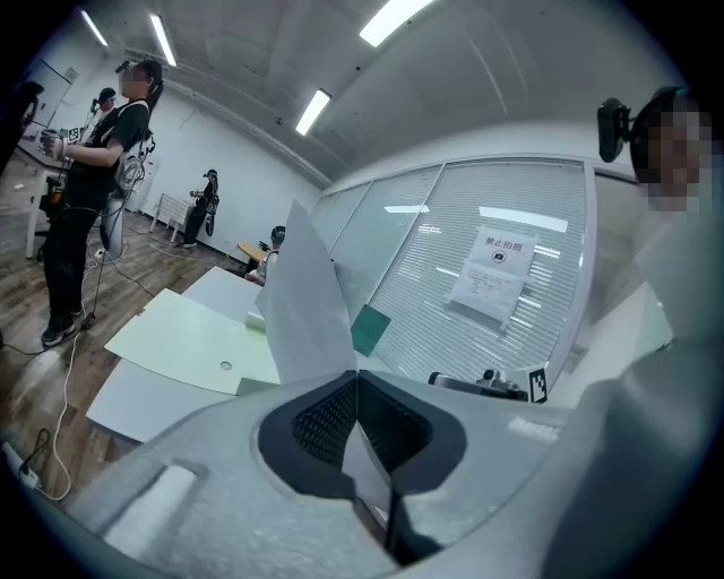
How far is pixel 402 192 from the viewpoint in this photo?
1592mm

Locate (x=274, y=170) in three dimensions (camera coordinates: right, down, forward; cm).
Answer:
(-209.1, -289.4, 342.2)

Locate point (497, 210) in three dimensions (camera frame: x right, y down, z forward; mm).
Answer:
(838, -476, 828)

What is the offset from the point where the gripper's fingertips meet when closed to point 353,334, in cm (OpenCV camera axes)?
(-4.5, 20.4, 83.1)

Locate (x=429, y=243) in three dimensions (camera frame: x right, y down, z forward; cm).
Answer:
(48.0, -31.2, 111.9)

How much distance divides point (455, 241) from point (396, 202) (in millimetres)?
868

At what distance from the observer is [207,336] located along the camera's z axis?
379mm

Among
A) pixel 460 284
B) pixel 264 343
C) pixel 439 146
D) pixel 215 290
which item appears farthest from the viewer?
pixel 439 146

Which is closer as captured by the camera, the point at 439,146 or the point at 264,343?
the point at 264,343

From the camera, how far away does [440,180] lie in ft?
4.130

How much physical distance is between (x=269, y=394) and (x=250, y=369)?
42.3 cm

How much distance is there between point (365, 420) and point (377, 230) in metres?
1.685

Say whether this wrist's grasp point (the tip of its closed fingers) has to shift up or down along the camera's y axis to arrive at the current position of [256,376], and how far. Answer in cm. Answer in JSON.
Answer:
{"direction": "down", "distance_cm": 17.3}

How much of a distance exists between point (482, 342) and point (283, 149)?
468.5 cm

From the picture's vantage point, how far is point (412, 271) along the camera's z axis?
1136 mm

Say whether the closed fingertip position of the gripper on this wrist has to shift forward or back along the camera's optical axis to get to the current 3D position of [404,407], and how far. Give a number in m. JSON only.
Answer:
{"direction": "back", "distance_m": 0.041}

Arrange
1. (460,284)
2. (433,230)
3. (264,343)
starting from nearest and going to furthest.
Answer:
(264,343)
(460,284)
(433,230)

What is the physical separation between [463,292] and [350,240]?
56.46 inches

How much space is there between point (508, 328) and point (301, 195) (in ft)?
15.599

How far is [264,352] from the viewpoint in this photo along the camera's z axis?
0.482m

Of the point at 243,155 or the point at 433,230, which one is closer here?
the point at 433,230

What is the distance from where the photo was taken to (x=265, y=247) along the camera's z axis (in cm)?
378.4

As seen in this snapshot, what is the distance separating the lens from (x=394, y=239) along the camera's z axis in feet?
4.581

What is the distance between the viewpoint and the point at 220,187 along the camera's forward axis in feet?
9.476

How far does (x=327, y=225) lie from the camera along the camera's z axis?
2733 millimetres

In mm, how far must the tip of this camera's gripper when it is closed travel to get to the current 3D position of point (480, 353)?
823

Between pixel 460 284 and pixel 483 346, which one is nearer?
pixel 483 346
